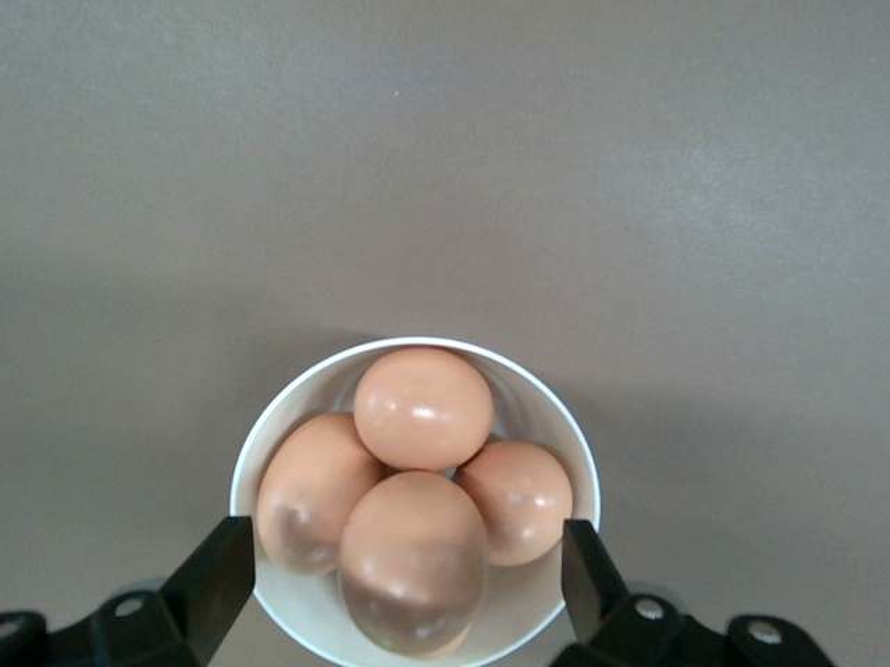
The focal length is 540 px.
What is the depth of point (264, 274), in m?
0.200
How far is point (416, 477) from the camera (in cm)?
16.0
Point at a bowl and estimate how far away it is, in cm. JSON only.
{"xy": [523, 596], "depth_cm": 18.3}
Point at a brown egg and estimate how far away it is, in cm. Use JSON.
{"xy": [518, 485], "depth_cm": 16.8}
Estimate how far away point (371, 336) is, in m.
0.206
